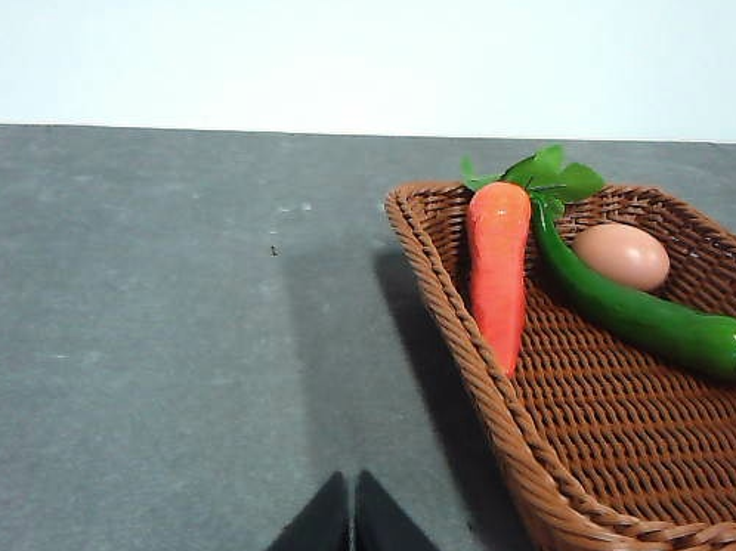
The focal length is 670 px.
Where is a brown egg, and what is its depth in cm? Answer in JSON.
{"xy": [621, 254], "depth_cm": 40.7}
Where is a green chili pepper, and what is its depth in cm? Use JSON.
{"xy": [651, 319], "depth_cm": 36.0}
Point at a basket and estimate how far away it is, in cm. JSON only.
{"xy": [578, 522], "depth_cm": 19.7}
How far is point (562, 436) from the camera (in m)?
0.310
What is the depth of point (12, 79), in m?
0.650
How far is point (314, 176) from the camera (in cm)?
61.0
